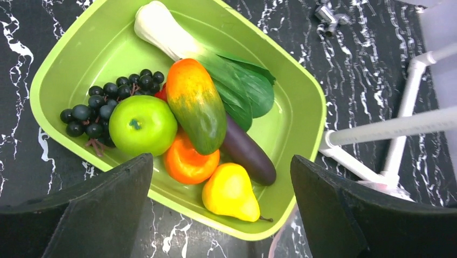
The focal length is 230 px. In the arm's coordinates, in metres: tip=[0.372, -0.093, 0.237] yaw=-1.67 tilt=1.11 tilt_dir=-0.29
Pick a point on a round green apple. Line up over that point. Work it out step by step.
Round green apple: pixel (143, 123)
Spot straight below the gripper: (174, 168)
Gap right in the picture: about -0.045 m
Gap up in the picture: about 0.046 m
Picture right, in the arm's axes = (cos(yaw), sin(yaw)) = (cos(-1.67), sin(-1.67)) = (-0.099, -0.995)
Picture up, in the arm's axes = (-sin(yaw), cos(yaw)) = (0.995, -0.099)
Move = gap right * picture right + gap up * picture up = -0.045 * (-0.099, -0.995) + 0.046 * (0.995, -0.099) = (0.050, 0.040) m
Goal = tip + move = (0.372, -0.093) + (0.050, 0.040) = (0.422, -0.053) m
Length of the move = sqrt(0.050^2 + 0.040^2) = 0.064 m
Already lined up (within 0.02 m)? 0.064 >= 0.02, so no
